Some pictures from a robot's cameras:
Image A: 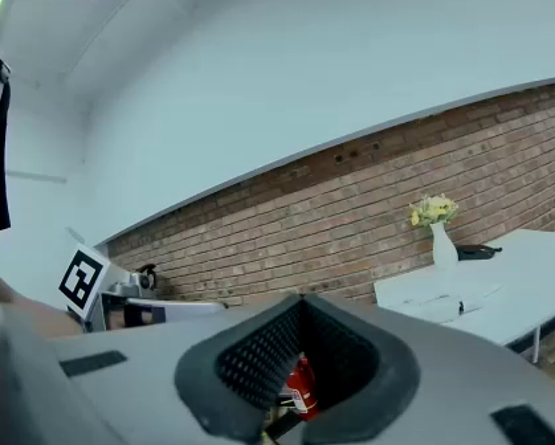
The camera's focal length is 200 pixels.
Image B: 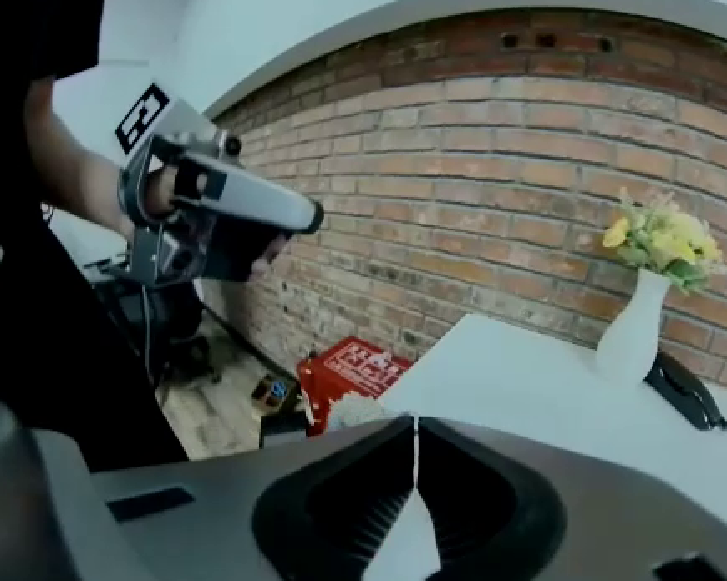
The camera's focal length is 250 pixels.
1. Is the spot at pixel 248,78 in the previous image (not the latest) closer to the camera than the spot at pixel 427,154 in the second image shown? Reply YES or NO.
NO
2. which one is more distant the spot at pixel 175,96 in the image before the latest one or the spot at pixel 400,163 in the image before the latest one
spot at pixel 175,96 in the image before the latest one
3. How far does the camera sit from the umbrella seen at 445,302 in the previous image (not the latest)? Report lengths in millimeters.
401
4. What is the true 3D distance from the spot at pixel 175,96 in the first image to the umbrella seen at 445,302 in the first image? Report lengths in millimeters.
1643
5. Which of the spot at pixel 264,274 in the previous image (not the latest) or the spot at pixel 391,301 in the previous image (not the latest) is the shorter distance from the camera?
spot at pixel 391,301 in the previous image (not the latest)
